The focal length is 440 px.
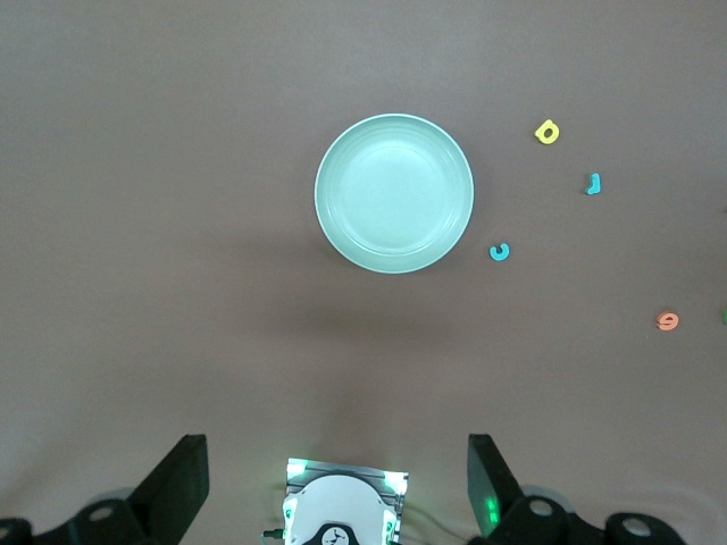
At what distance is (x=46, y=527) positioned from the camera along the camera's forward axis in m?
0.76

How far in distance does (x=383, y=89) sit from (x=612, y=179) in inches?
12.20

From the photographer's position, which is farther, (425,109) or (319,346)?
(319,346)

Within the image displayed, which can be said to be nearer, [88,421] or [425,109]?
[425,109]

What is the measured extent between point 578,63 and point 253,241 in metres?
0.46

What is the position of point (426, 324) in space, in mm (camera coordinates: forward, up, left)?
(621, -66, -84)

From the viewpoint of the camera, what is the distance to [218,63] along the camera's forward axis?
1.736ft

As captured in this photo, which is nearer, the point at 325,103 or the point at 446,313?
the point at 325,103

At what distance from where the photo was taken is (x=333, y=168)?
21.56 inches

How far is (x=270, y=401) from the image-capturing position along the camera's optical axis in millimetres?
669

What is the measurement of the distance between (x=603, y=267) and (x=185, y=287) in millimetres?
574

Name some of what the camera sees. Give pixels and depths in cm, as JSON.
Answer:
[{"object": "green plate", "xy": [393, 193], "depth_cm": 56.3}]

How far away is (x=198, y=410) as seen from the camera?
679 mm

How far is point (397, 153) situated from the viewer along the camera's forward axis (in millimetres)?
549

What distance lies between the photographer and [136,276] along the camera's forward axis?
616 mm

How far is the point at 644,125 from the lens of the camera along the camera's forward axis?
53.1 centimetres

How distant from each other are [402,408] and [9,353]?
1.968 ft

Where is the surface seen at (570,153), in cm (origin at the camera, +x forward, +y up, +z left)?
(54.5, 15.4, -25.4)
